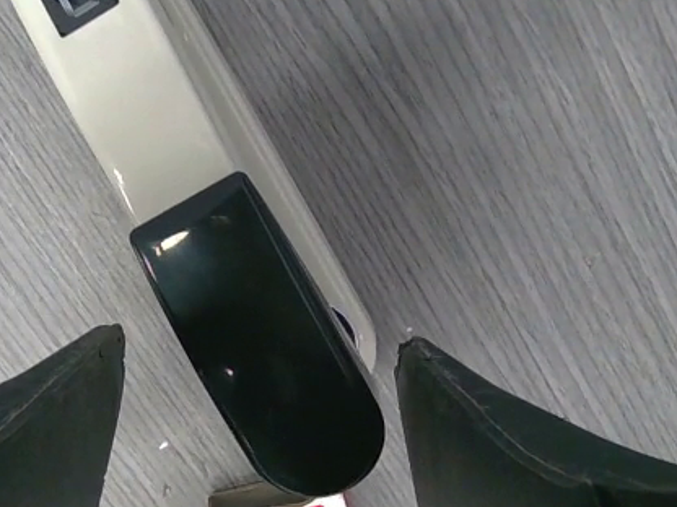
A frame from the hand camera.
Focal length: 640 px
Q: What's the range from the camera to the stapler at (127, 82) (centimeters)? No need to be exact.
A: 11
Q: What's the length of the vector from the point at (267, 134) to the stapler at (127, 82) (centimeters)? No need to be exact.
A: 5
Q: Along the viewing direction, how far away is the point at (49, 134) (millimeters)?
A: 158
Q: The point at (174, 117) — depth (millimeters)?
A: 115
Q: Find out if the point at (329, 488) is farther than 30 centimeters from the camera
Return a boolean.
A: False
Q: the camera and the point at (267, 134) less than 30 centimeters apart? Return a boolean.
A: True
